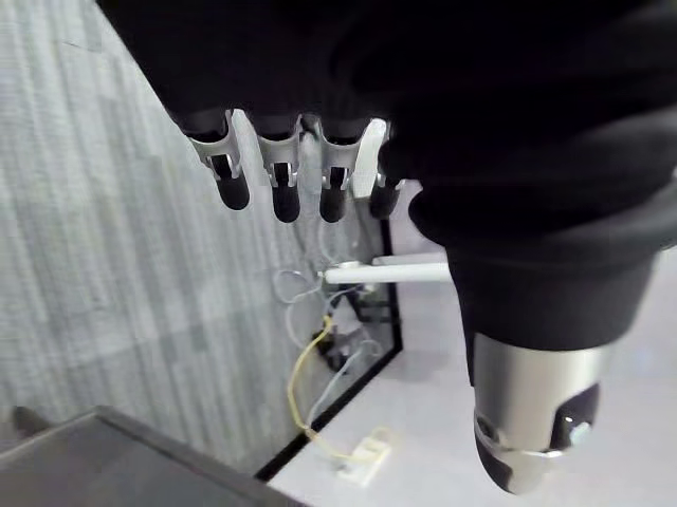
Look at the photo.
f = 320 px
Of pixel (205, 323) and pixel (357, 396), the one farther from the camera is pixel (357, 396).
The distance from pixel (386, 356) to pixel (49, 162) is 1104 mm.
Of pixel (49, 162) and pixel (312, 239), the one with the larger depth is pixel (312, 239).
The depth of pixel (63, 163) is 518 mm.
The distance from the camera to pixel (386, 356) comes out to 1250 mm.
By my estimate, pixel (335, 454) is 837 mm from the camera.
The straight-line distance between pixel (357, 396) and pixel (63, 163) is 951 mm.
